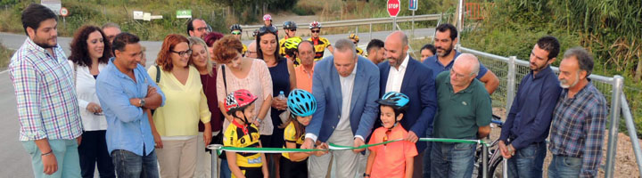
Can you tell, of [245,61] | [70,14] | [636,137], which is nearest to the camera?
[636,137]

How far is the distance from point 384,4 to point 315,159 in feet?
130

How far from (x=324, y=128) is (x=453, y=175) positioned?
130 centimetres

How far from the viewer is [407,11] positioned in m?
37.3

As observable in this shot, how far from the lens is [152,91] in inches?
177

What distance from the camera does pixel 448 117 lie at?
189 inches

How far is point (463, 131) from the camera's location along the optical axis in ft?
15.7

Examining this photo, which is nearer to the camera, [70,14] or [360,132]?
[360,132]

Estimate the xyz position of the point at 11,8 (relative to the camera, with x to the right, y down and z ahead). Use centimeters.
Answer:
(-2087, -544, 3500)

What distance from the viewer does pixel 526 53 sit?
43.8 ft

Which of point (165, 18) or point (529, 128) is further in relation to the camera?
point (165, 18)

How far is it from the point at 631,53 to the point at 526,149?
9092mm

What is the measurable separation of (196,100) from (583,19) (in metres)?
11.2

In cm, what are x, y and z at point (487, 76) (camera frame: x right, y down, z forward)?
(183, -13, 570)

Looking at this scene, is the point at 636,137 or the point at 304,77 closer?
the point at 636,137

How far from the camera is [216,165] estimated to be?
4660 millimetres

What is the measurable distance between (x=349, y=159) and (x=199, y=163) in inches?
72.7

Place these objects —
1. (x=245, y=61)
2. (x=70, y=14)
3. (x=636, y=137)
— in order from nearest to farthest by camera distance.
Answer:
(x=636, y=137) → (x=245, y=61) → (x=70, y=14)

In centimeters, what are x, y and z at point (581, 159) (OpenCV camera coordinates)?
(210, 57, 418)

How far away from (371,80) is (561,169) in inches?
69.3

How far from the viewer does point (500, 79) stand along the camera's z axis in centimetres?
699

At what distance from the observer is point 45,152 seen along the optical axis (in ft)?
13.2

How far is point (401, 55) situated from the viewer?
4.73m
